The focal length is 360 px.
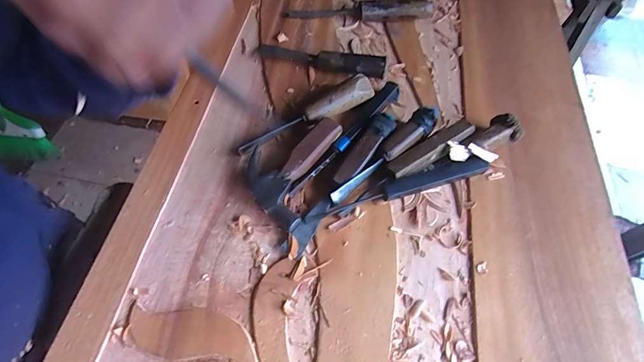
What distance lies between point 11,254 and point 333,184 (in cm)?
30.9

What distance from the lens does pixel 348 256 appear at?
40.7 cm

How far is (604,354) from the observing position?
370 millimetres

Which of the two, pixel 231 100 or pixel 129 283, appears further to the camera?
pixel 231 100

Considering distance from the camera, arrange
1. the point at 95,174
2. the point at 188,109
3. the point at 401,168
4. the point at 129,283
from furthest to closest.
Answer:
the point at 95,174
the point at 188,109
the point at 401,168
the point at 129,283

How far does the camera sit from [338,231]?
420 millimetres

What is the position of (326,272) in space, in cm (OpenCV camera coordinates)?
(0.5, 10.0, 39.6)

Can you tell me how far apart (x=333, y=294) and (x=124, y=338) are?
8.18 inches

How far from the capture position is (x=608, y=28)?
1.981 m

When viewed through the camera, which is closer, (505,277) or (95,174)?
(505,277)

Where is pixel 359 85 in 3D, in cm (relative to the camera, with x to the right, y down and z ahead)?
(5.0, -12.8, 48.6)

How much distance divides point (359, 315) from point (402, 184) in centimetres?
15.9

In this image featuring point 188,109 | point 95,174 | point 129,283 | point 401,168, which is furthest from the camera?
point 95,174

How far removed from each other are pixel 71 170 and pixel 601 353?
5.474 ft

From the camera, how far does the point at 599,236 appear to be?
0.434 metres

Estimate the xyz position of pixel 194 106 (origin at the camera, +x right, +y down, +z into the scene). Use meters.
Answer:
(-0.177, -0.104, 0.503)

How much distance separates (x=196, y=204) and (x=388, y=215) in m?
0.230

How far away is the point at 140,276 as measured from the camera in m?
0.381

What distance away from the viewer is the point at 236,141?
0.484 m

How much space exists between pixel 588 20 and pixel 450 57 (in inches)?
24.07

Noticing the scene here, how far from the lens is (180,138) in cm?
48.0

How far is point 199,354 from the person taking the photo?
1.136 ft

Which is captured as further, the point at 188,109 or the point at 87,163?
the point at 87,163
